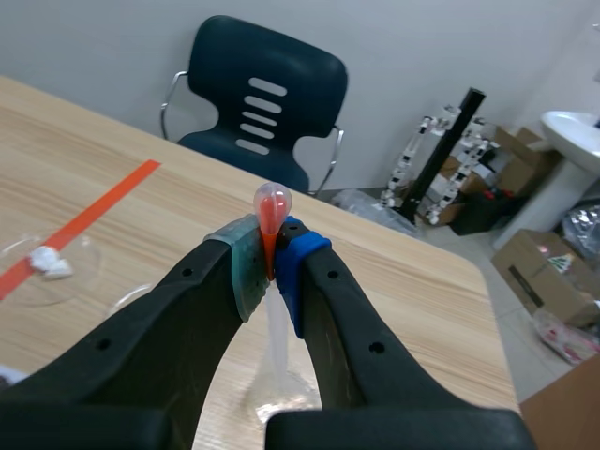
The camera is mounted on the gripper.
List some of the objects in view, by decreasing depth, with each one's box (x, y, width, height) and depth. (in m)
cardboard box: [417, 196, 47, 31]; 1.951 m
cardboard box: [494, 127, 68, 69]; 1.948 m
cardboard box: [459, 172, 30, 22]; 1.895 m
cardboard box: [440, 156, 20, 16]; 1.845 m
clear plastic bag: [331, 189, 88, 49]; 1.734 m
white pedestal sink: [493, 112, 107, 137]; 1.678 m
cardboard box: [492, 230, 108, 97]; 1.604 m
clear plastic bag: [532, 309, 68, 57]; 1.596 m
dark green chair: [160, 16, 188, 178]; 1.064 m
clear petri dish: [0, 231, 101, 76]; 0.381 m
clear petri dish: [105, 283, 49, 36]; 0.369 m
white cotton ball: [43, 259, 30, 19]; 0.352 m
white cotton ball: [29, 246, 31, 26]; 0.349 m
red tape strip: [0, 160, 160, 140]; 0.343 m

